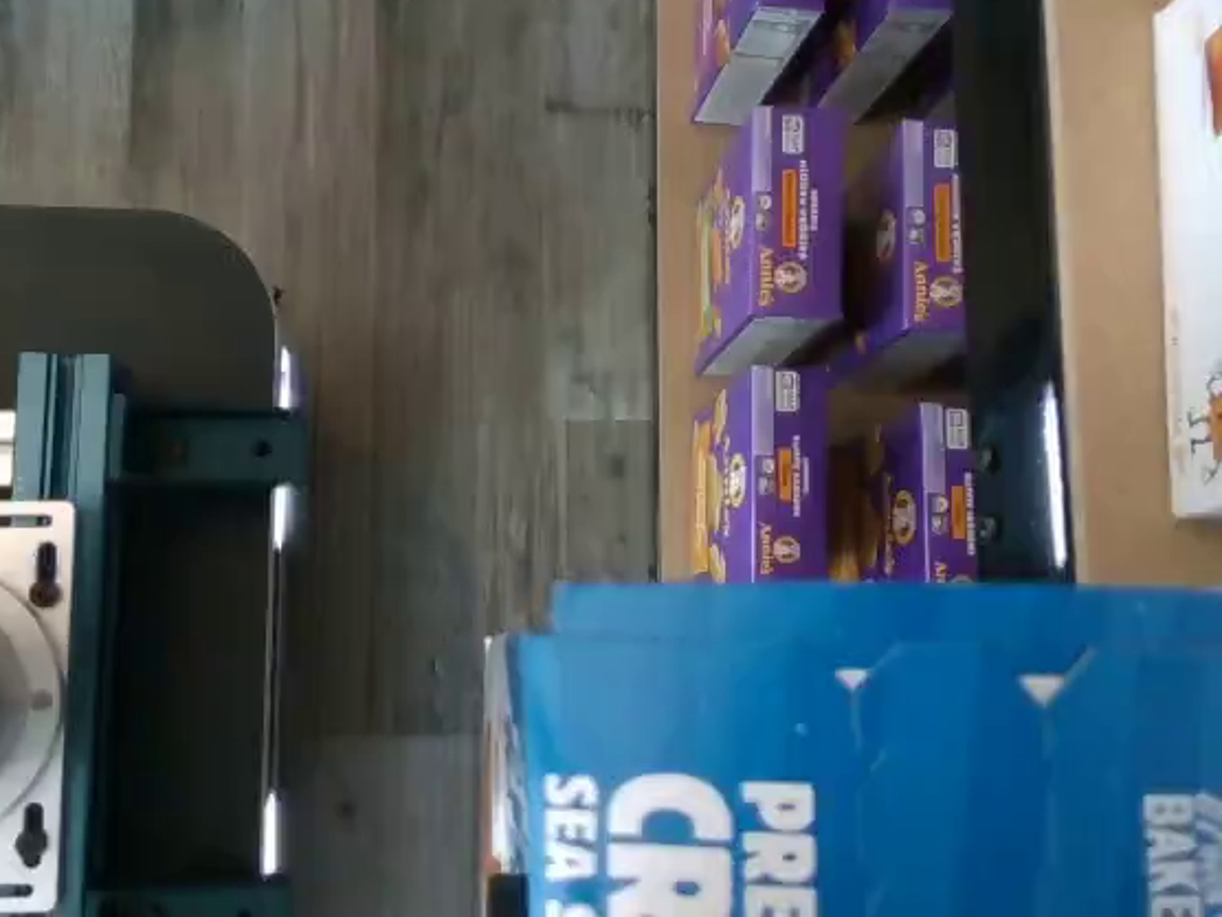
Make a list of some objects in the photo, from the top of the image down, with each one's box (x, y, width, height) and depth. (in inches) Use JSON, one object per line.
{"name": "purple box", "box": [697, 108, 151, 266], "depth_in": 32.5}
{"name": "purple box", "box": [833, 121, 132, 262], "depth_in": 32.1}
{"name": "purple box", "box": [692, 367, 137, 216], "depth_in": 31.4}
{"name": "purple box", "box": [859, 402, 119, 181], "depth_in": 32.0}

